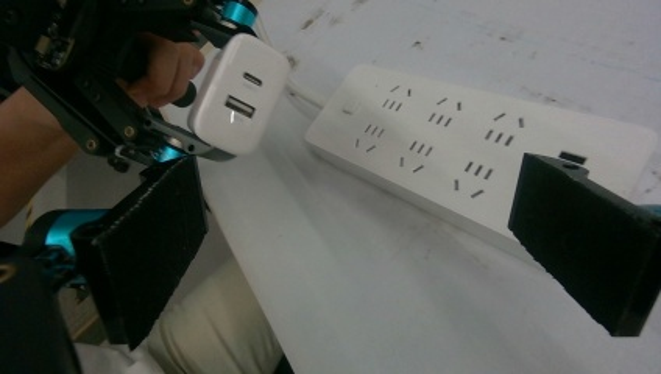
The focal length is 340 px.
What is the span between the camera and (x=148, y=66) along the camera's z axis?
0.702 ft

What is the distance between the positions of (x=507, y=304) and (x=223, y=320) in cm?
35.4

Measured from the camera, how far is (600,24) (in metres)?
0.245

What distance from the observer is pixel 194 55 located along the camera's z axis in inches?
9.37

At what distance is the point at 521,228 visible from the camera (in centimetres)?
9.4

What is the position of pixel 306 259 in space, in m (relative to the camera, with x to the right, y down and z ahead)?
(-0.019, 0.058, 0.270)

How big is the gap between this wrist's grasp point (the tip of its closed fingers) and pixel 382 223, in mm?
145

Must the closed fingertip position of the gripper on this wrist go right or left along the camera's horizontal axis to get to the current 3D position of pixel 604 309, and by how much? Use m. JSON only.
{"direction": "right", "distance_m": 0.046}

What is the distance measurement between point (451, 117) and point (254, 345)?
36.2cm

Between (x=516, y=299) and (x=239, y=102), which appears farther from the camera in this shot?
(x=516, y=299)

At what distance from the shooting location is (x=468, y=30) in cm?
30.0

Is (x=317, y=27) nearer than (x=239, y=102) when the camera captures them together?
No

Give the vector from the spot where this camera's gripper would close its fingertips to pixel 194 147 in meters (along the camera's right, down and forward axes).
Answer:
(-0.072, -0.025, 0.045)

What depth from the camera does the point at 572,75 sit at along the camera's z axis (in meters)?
0.236

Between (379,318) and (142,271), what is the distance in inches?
7.24

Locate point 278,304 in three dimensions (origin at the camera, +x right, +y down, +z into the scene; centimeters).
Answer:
(-4.0, 9.2, 26.3)

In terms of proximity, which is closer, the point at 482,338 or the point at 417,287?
the point at 482,338

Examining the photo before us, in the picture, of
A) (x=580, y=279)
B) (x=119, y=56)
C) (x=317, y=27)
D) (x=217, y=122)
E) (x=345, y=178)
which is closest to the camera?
(x=580, y=279)

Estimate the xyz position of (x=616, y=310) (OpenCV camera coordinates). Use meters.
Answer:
(0.054, 0.024, 0.064)

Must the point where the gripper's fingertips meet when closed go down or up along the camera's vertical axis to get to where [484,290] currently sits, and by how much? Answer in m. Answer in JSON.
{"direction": "down", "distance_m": 0.056}

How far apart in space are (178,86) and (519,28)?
0.888 ft

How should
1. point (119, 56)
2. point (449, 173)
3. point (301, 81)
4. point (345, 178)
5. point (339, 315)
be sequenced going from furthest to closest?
point (301, 81)
point (345, 178)
point (339, 315)
point (449, 173)
point (119, 56)

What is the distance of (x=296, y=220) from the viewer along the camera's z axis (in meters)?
0.292

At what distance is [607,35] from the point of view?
0.238m

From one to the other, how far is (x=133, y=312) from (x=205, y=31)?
0.471 ft

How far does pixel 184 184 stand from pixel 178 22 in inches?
5.01

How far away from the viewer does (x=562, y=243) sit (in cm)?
7.7
